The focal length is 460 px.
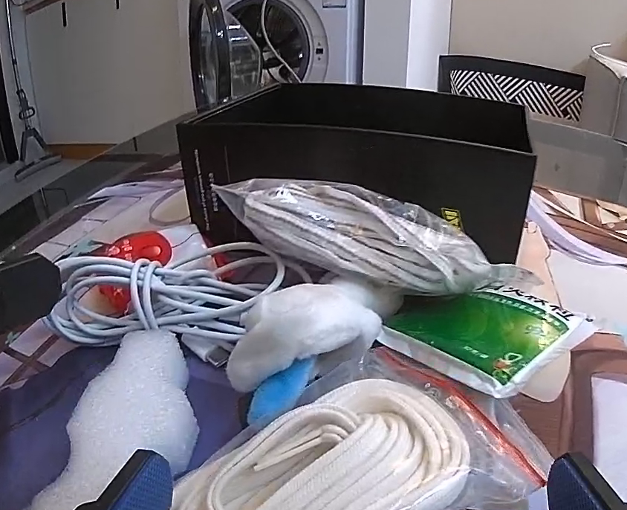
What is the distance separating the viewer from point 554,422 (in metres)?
0.141

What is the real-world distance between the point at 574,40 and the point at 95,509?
1753 mm

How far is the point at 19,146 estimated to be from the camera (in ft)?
6.491

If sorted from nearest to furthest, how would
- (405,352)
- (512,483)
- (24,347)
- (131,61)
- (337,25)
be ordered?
1. (512,483)
2. (405,352)
3. (24,347)
4. (337,25)
5. (131,61)

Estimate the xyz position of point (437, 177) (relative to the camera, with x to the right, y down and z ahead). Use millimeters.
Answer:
(52, -34, 188)

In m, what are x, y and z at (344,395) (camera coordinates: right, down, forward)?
(0.008, 0.039, 0.123)

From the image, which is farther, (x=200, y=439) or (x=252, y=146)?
(x=252, y=146)

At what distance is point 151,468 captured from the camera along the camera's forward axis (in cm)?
9.4

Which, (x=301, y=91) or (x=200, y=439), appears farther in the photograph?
(x=301, y=91)

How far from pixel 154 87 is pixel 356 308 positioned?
179.6 cm

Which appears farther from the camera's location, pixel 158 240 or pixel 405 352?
pixel 158 240

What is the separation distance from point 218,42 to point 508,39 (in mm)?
1048

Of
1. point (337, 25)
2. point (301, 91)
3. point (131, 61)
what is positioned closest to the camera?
point (301, 91)

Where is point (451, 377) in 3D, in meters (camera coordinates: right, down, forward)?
(0.041, 0.036, 0.129)

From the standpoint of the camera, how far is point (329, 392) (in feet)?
0.424

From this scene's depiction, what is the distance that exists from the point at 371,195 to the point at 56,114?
236.0 cm

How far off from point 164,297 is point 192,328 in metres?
0.017

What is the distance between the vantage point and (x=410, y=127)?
0.293 meters

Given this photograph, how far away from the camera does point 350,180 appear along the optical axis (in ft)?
0.670

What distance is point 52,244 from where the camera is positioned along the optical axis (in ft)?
0.951

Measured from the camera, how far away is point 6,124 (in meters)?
1.910

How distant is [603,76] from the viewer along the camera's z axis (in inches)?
36.61

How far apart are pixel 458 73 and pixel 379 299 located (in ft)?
5.304
